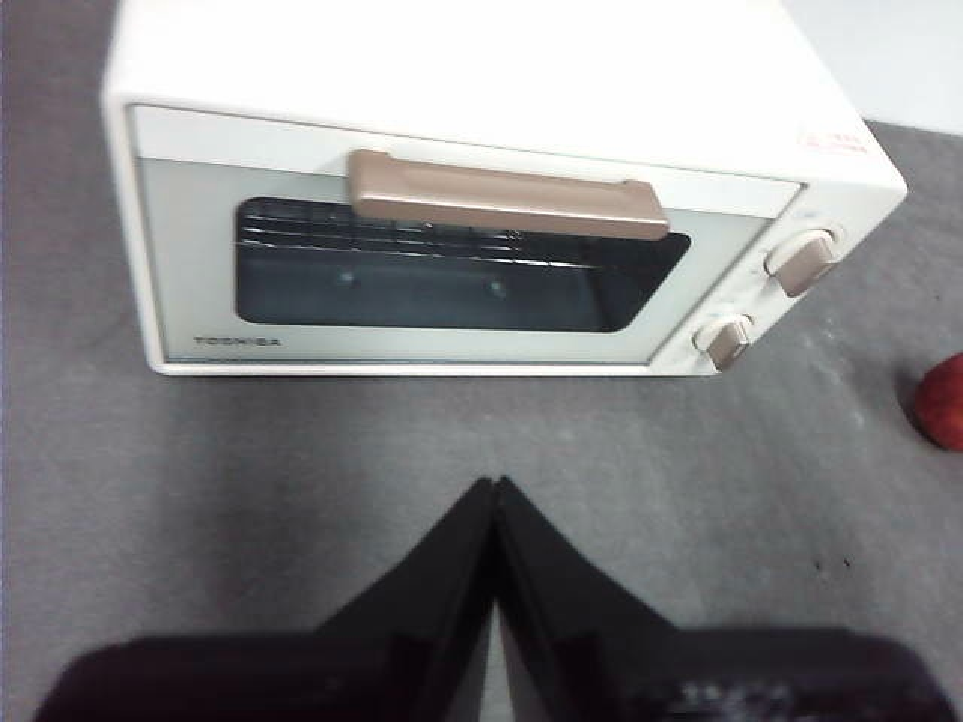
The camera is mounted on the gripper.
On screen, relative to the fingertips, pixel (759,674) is lower.
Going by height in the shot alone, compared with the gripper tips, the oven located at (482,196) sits higher.
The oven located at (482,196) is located 17.6 cm from the end effector's fingertips.
